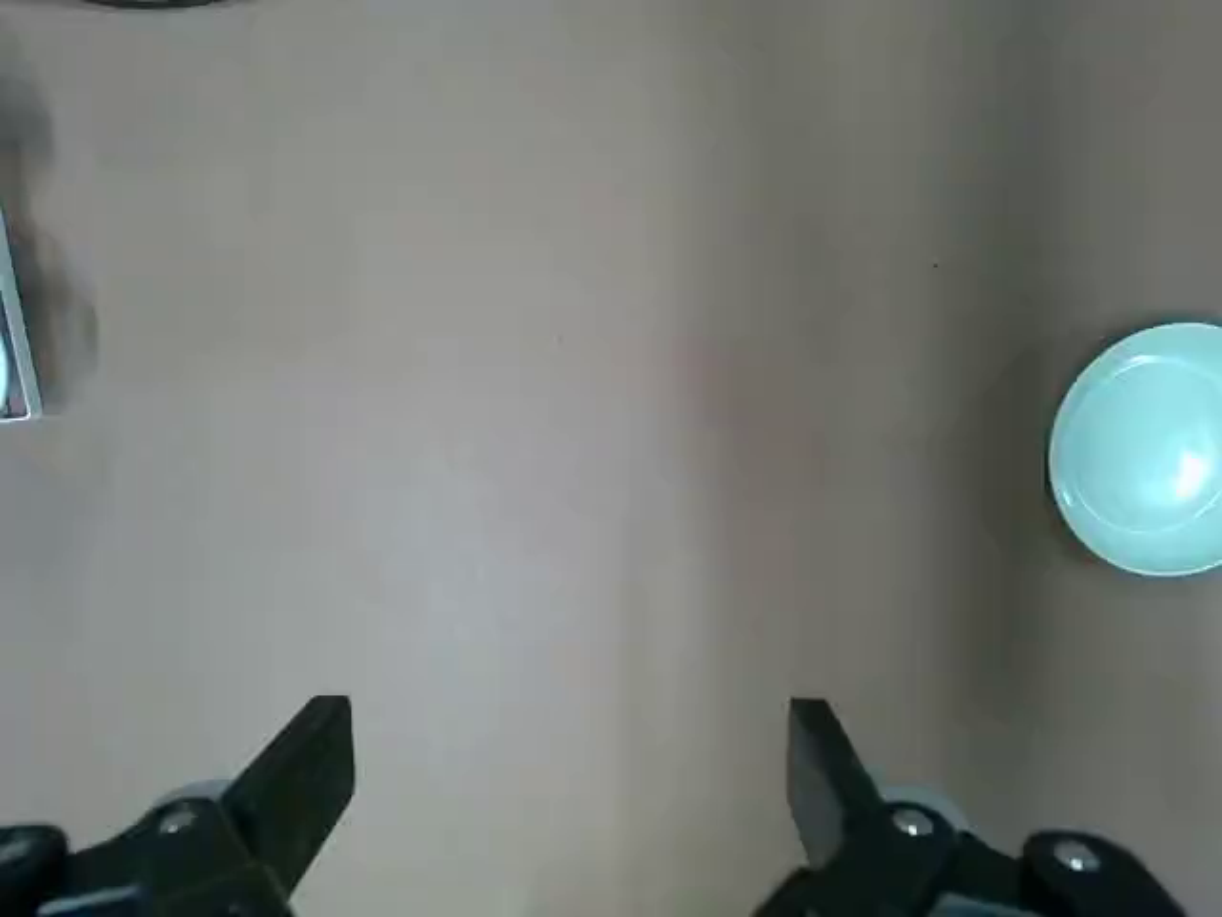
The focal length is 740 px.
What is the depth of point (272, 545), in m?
0.603
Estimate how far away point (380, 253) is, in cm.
57.5
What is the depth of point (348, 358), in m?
0.585
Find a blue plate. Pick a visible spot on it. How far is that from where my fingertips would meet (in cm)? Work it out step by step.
Where the fingertips would meet: at (575, 709), depth ≈ 15.6 cm
Blue plate: at (1135, 449), depth ≈ 58.8 cm
Ahead = object depth − fingertip depth = 58.8 − 15.6 = 43.2 cm
Right of the fingertips ≈ 42.5 cm
Down from the fingertips ≈ -6.6 cm
Straight-line distance = √(ahead² + right² + down²) = √(43.2² + 42.5² + (-6.6)²) = 61.0 cm
